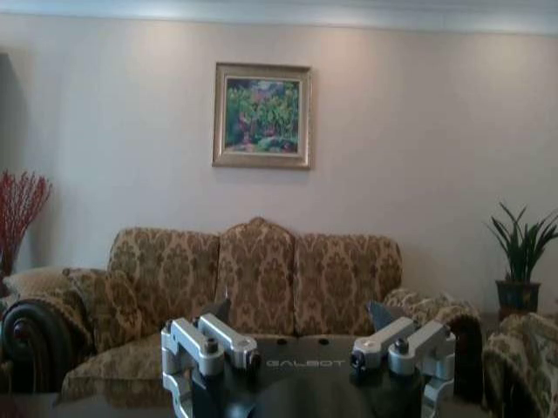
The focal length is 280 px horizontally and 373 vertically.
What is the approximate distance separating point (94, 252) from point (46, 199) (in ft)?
1.641

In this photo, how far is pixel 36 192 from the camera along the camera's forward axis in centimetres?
217.2

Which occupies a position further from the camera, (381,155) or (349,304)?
(381,155)

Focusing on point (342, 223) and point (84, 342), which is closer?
point (84, 342)

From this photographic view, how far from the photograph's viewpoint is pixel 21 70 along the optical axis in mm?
2292

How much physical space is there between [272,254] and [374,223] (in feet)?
2.920

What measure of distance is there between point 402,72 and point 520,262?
1424 millimetres

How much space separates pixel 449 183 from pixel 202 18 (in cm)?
229.8

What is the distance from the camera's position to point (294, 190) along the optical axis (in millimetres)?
2296

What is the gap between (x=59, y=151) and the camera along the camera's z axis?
2.245 metres

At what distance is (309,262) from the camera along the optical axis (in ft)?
6.333

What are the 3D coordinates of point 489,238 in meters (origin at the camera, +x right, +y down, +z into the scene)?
(1.704, 0.142, 2.297)

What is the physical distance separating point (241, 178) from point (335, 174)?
758 mm

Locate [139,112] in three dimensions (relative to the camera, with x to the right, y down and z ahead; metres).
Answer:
(-1.155, -0.624, 2.289)

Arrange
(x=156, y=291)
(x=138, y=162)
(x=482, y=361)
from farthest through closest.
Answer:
(x=138, y=162) > (x=156, y=291) > (x=482, y=361)

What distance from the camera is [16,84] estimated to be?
2.283 m

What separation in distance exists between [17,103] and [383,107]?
2980 mm

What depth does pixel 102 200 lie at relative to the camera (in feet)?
7.297

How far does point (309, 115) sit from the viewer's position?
232.0cm

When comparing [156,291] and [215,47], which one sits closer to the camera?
[156,291]

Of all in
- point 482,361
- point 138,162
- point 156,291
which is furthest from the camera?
point 138,162

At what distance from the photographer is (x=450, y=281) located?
2.255 m

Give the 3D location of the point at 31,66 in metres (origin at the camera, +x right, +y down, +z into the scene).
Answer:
(-2.037, -0.910, 2.298)
